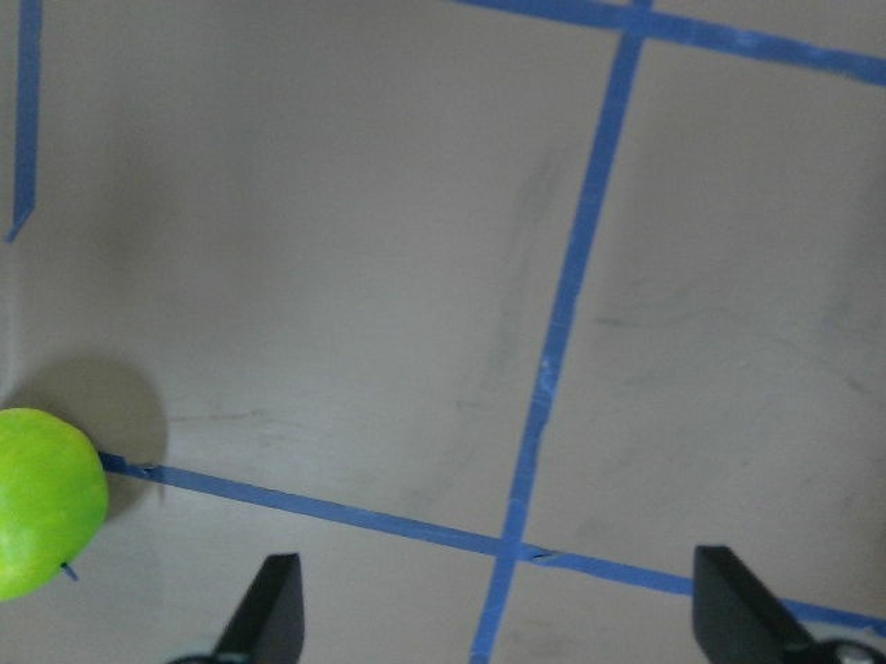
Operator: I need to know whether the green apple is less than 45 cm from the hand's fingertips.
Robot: Yes.
